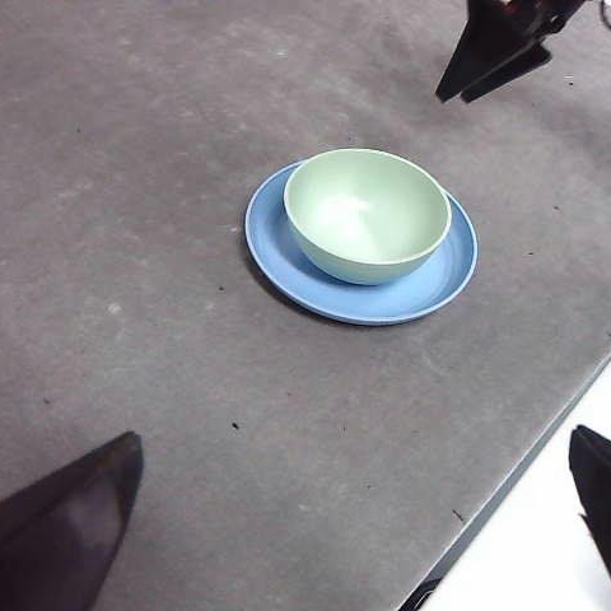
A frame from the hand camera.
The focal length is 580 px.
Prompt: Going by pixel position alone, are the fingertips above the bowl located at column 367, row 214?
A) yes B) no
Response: B

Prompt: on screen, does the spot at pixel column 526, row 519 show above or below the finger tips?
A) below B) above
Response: A

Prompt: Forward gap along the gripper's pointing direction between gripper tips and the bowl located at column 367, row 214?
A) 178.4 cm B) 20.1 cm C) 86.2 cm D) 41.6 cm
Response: D

